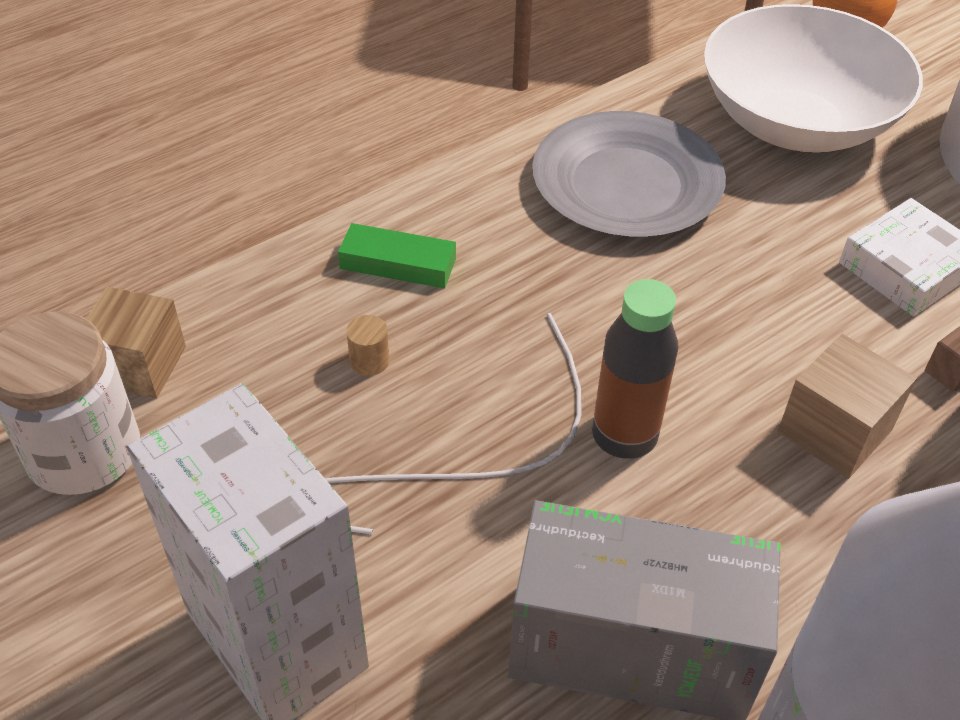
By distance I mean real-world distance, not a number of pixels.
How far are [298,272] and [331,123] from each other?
1.182 metres

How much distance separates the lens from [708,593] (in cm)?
58.4

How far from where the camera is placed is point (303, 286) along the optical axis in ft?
2.764

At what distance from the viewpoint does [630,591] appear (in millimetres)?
584

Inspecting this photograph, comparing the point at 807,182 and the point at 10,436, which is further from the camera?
the point at 807,182

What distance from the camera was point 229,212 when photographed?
182.5 cm

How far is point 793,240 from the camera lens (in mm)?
882

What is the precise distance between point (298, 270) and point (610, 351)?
0.278m

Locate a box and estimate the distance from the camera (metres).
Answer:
(906, 256), 0.833 metres

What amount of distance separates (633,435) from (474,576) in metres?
0.136

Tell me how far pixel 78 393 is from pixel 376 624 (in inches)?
8.55

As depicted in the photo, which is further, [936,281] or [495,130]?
[495,130]

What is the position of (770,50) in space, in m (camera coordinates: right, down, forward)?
(0.255, -0.272, 1.006)

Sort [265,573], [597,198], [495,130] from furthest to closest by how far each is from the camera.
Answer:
[495,130]
[597,198]
[265,573]

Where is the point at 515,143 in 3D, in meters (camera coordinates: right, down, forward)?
(0.030, -0.180, 0.954)

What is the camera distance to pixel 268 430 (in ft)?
1.803

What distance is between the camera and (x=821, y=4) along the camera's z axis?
40.59 inches

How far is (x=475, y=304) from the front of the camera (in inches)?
32.80
